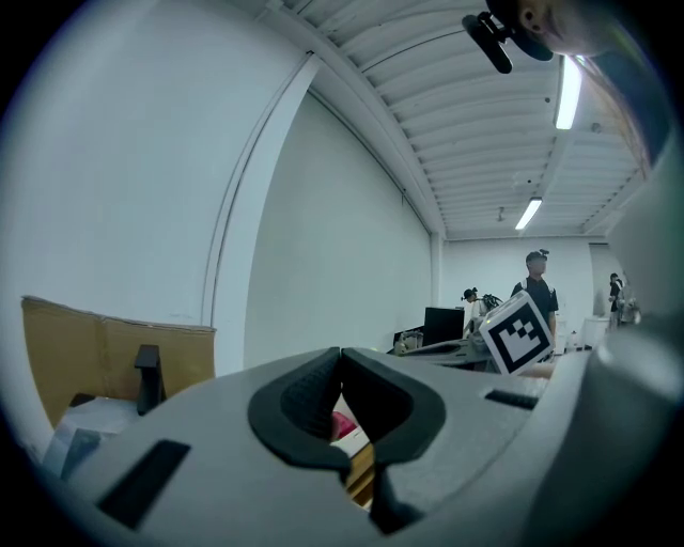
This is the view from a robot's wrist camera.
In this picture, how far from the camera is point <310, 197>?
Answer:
91.3 centimeters
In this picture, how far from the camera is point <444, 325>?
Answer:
146.1 centimeters
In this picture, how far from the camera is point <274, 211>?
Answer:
73.2 centimeters
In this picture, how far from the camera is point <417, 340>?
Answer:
188.0 centimeters
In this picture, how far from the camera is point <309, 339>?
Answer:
87.7 centimeters
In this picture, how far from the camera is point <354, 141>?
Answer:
132.4 centimeters
